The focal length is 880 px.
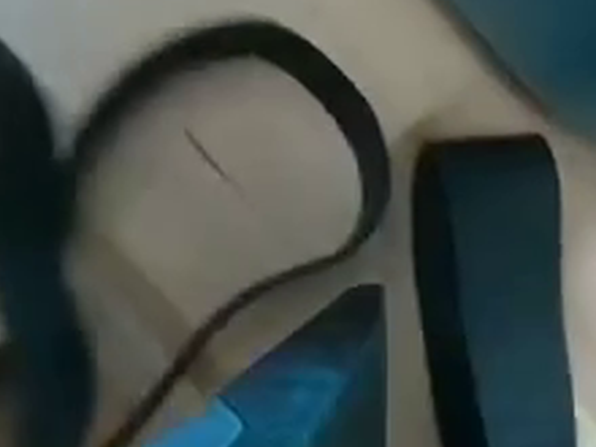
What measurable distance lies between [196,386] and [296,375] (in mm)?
64

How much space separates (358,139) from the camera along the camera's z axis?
147 mm

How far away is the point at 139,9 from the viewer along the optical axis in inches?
5.76

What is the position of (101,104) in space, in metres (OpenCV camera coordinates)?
(-0.030, -0.019, 0.143)

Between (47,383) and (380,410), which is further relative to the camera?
(47,383)

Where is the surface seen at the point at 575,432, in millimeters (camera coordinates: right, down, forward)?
(48, 36, 148)

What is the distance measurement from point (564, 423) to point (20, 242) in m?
0.087

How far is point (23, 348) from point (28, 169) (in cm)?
2.6

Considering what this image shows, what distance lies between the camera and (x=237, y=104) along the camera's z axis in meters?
0.146

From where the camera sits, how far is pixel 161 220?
0.142 meters

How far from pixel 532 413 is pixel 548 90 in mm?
53

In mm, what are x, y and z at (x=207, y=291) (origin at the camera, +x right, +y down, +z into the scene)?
(-13, 10, 142)

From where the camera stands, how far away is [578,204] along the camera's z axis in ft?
0.504

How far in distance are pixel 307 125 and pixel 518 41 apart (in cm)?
3.8

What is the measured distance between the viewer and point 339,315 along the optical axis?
93 mm

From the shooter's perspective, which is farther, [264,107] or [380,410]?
[264,107]

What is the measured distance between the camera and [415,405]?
0.144 m

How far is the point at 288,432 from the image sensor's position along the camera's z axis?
0.069 metres

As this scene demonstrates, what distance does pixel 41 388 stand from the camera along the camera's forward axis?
0.134 metres

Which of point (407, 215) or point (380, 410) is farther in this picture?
point (407, 215)

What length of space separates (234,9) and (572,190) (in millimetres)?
67
